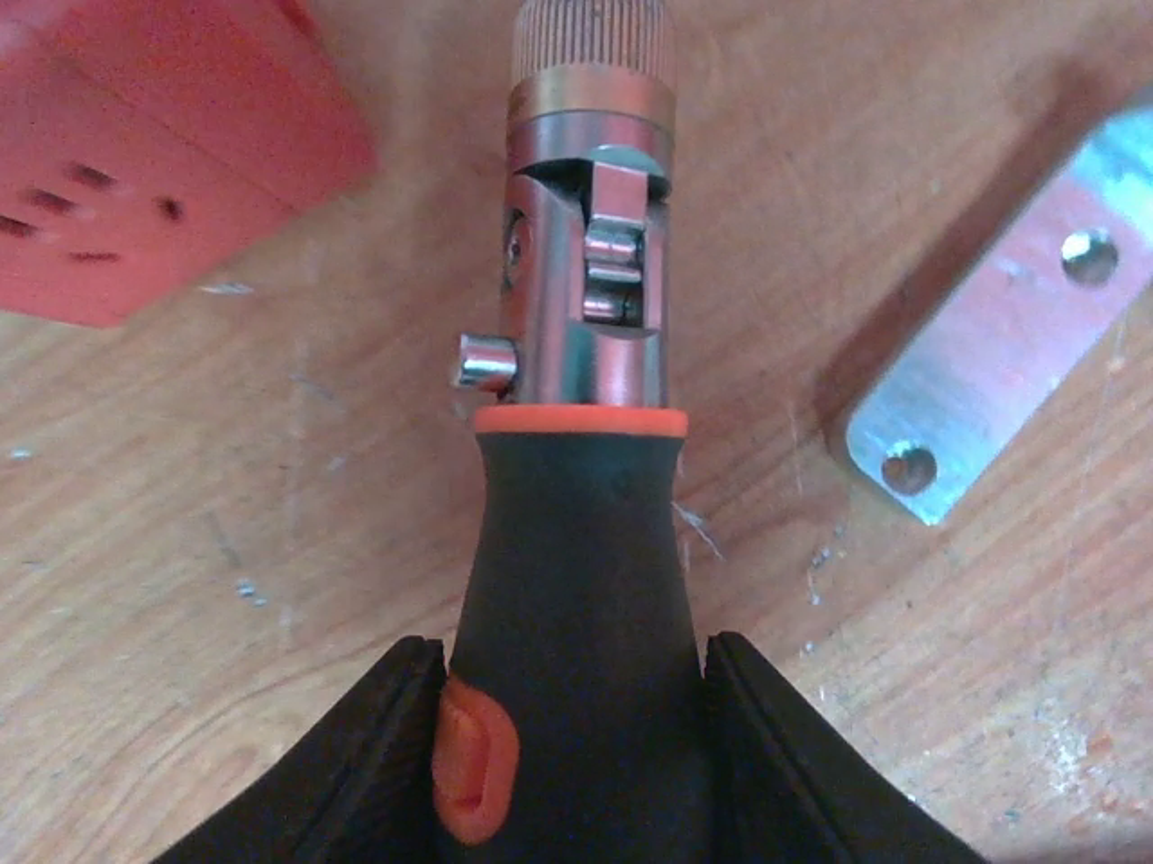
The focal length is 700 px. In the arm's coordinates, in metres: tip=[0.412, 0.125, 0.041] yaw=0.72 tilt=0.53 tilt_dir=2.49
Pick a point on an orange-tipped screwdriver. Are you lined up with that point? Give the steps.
Orange-tipped screwdriver: at (579, 542)
Spot straight below the gripper: (577, 669)
Gap right in the image ≈ 0.003 m
Gap up in the image ≈ 0.020 m
Image right, in the arm's axes = (cos(yaw), sin(yaw)) = (cos(0.72), sin(0.72)) = (0.752, 0.659)
Image up, in the arm's axes = (-sin(yaw), cos(yaw)) = (-0.659, 0.752)
Move = gap right × image right + gap up × image up = 0.003 × (0.752, 0.659) + 0.020 × (-0.659, 0.752) = (-0.011, 0.017) m
Goal = tip + move = (0.412, 0.125) + (-0.011, 0.017) = (0.401, 0.142) m
Length of the move = √((-0.011)² + 0.017²) = 0.02025 m
Lined up (within 0.02 m)? 0.02025 ≥ 0.02, so no
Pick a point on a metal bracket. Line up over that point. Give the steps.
Metal bracket: at (1009, 353)
Spot straight below the gripper: (577, 669)
Gap right in the image ≈ 0.063 m
Gap up in the image ≈ 0.045 m
Image right, in the arm's axes = (cos(yaw), sin(yaw)) = (cos(0.72), sin(0.72)) = (0.752, 0.659)
Image up, in the arm's axes = (-sin(yaw), cos(yaw)) = (-0.659, 0.752)
Move = gap right × image right + gap up × image up = 0.063 × (0.752, 0.659) + 0.045 × (-0.659, 0.752) = (0.018, 0.075) m
Goal = tip + move = (0.412, 0.125) + (0.018, 0.075) = (0.430, 0.200) m
Length of the move = √(0.018² + 0.075²) = 0.077 m
Lined up to begin with (within 0.02 m)? 0.077 ≥ 0.02, so no
